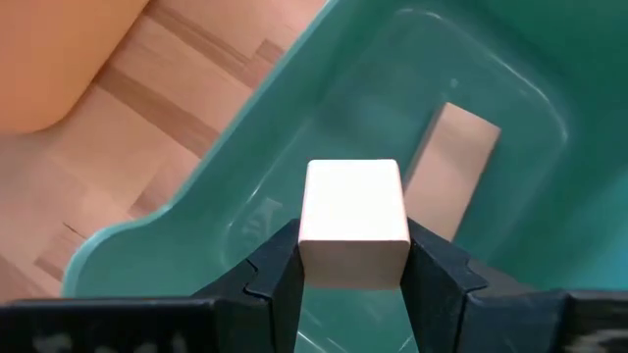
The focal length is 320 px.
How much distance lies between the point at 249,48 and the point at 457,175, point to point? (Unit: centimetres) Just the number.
12.2
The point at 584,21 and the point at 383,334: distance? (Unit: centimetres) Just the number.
16.6
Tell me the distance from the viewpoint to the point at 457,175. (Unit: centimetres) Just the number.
14.7
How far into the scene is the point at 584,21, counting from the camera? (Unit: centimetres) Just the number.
13.0
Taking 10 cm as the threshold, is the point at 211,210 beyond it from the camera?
Yes
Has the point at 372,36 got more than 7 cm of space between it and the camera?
Yes
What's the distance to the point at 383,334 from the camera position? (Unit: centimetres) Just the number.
15.8
